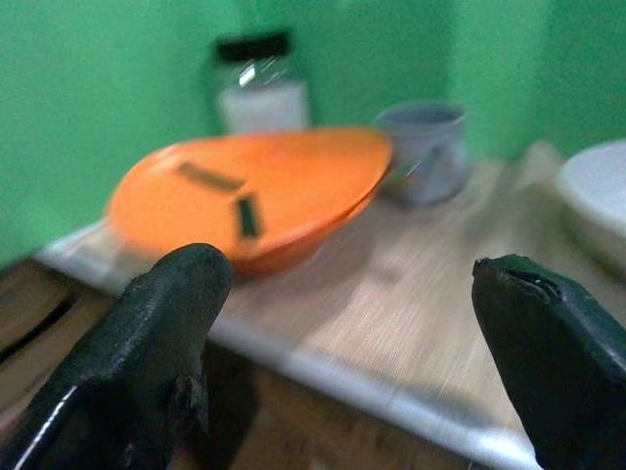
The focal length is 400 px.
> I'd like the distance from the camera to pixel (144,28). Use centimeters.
The camera is 39.6 cm from pixel (144,28).
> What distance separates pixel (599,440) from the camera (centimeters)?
Looks like 6.2 cm.
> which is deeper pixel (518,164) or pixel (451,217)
Pixel (518,164), it's more distant.
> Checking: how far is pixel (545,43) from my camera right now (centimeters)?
Approximately 34.5 cm.
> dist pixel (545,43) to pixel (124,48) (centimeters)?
It comes to 38.9 cm.
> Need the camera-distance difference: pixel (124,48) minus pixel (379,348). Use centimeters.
Pixel (124,48) is 15.3 cm farther back.
